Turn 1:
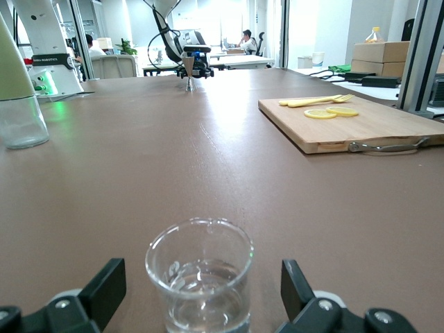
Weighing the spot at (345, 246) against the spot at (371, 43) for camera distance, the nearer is the spot at (345, 246).
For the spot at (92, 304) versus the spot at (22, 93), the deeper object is the spot at (22, 93).
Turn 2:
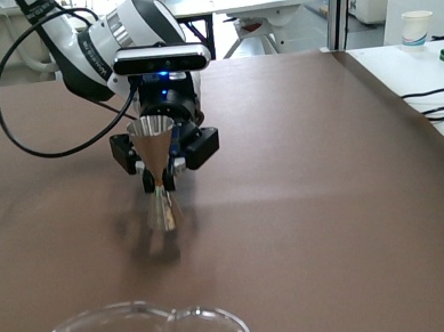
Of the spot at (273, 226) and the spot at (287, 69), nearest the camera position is the spot at (273, 226).
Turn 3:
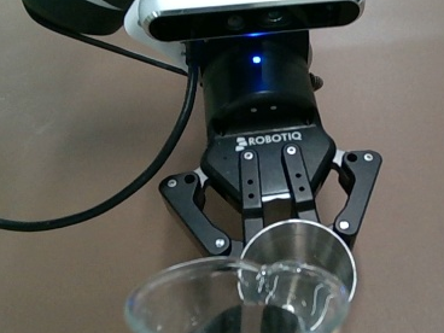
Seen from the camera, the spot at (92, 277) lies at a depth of 38.5 cm.
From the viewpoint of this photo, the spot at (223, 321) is 13.7 cm away.
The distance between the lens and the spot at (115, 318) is 35.7 cm.
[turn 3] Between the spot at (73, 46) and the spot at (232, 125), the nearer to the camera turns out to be the spot at (232, 125).
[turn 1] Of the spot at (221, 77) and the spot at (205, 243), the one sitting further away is the spot at (221, 77).
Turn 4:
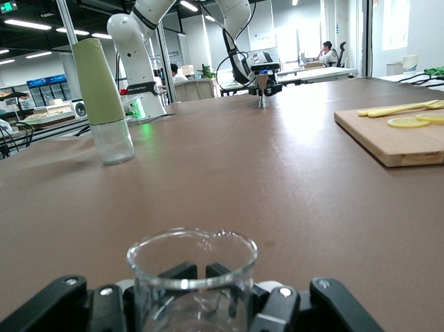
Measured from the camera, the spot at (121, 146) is 55.6 cm away.
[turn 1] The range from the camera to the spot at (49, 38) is 89.5 cm.
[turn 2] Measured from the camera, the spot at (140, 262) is 50.6 cm away.
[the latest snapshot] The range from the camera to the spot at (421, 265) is 18.0 cm.
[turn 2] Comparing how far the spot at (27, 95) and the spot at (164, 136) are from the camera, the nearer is the spot at (164, 136).
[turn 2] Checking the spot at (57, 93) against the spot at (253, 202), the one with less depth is the spot at (253, 202).
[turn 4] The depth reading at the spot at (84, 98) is 52.1 cm.
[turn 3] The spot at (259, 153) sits 23.9 cm from the camera.
